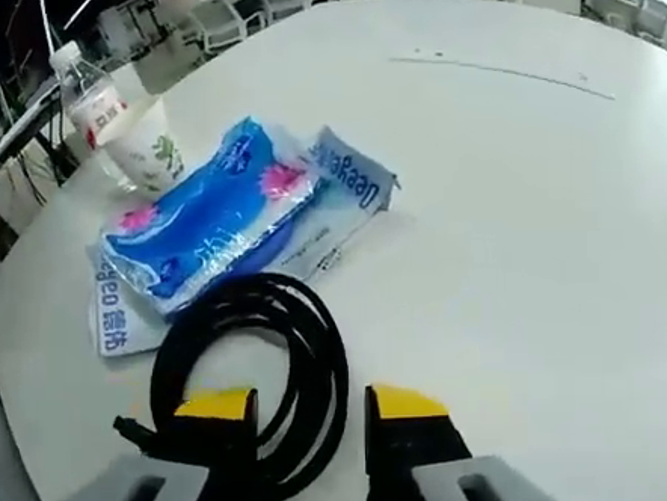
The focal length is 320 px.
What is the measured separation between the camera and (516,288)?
0.142 m

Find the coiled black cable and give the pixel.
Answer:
[252, 373]

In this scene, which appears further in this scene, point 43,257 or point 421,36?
point 421,36

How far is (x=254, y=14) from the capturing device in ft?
7.549

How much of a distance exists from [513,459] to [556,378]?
0.041 m

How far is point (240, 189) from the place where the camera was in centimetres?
19.7

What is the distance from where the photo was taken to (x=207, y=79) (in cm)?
48.4

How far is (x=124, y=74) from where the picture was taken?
1400mm

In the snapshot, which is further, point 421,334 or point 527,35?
point 527,35

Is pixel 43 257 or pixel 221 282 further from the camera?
pixel 43 257

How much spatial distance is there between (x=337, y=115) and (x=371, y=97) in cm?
4.5

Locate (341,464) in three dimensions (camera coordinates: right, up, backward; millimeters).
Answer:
(6, -88, -111)

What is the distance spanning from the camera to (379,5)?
0.635 meters

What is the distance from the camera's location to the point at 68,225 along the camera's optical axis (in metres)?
0.287

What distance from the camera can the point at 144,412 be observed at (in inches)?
5.36

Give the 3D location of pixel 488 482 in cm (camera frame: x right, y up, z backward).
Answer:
(3.7, -5.3, -5.3)

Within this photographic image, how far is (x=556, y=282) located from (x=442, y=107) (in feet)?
0.613

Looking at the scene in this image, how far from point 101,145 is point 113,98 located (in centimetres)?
6.6
